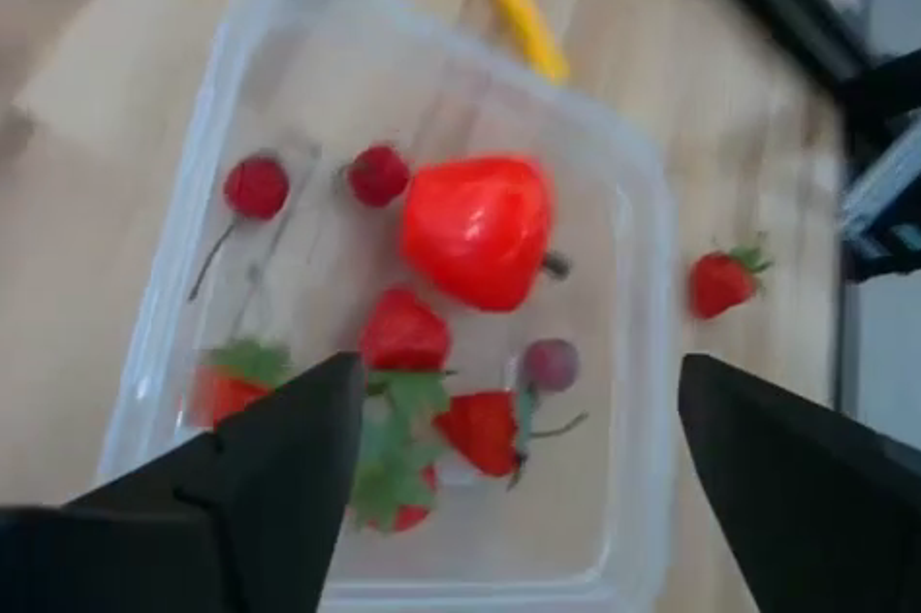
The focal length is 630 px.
If the picture were mirrored horizontally, on which side of the strawberry at pixel (726, 272) would the red berry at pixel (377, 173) show up, left or right?
=> right
Knock the red berry into the strawberry at pixel (726, 272): which way does the strawberry at pixel (726, 272) go on camera, right or left?
=> right
Pushing a blind up over this picture from the bottom, which disappears first: the strawberry at pixel (726, 272) or the red berry?
=> the strawberry
In a coordinate system for this image where y increases upward, would the red berry get a lower y value than the strawberry at pixel (726, 272)?
=> no
If something moved straight from the lens to each object at the same pace, which trip, to the strawberry at pixel (726, 272) or the red berry, would be slower?
=> the strawberry
